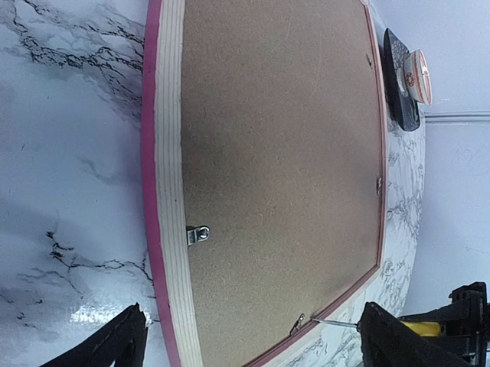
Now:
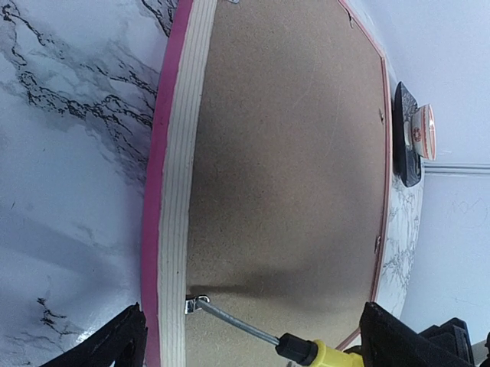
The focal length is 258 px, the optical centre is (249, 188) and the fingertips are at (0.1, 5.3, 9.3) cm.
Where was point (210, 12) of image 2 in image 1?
out of view
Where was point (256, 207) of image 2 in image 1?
[246, 142]
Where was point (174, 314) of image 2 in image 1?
[176, 242]
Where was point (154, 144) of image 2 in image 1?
[144, 88]
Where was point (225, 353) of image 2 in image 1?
[232, 288]
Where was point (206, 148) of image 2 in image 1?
[192, 90]
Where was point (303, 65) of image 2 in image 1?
[280, 13]
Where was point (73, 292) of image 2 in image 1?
[79, 224]
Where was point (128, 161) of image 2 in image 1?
[122, 100]
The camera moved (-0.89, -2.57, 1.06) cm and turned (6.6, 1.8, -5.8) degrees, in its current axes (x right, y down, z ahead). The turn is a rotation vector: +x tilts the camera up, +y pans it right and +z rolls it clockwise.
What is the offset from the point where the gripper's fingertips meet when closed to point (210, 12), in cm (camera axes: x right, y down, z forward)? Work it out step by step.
Match in image 1: out of view, so can't triangulate
Depth by eye ≈ 11.0 cm
Right of the camera ≈ -2.0 cm
Down from the camera ≈ -9.0 cm
Offset = (right, down, depth) - fingertips = (-2.0, -9.0, 11.0) - (0.1, 5.3, 9.3) = (-2.1, -14.3, 1.7) cm
Is that point where the fingertips would close? no
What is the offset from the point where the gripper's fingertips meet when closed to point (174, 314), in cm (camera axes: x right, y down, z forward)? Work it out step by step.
Match in image 1: (176, 242)
Lens distortion: too large to triangulate
Depth by eye ≈ 10.7 cm
Right of the camera ≈ -3.5 cm
Down from the camera ≈ 5.9 cm
Offset = (right, down, depth) - fingertips = (-3.5, 5.9, 10.7) - (0.1, 5.3, 9.3) = (-3.6, 0.6, 1.4) cm
Is that point where the fingertips would close? maybe
